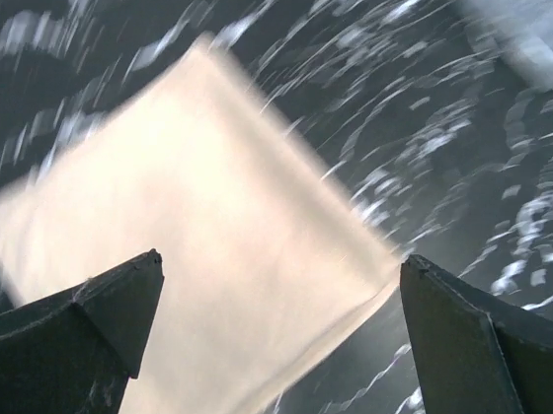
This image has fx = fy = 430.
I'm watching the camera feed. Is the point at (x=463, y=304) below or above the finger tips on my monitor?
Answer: In the camera image, the point at (x=463, y=304) is below the finger tips.
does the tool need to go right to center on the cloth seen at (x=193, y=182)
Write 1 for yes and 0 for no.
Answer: 0
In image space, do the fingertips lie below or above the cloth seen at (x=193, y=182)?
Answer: The fingertips appear below the cloth seen at (x=193, y=182) in the photo.
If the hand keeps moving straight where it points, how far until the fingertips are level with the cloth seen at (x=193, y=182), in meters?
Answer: Something like 0.158 meters.
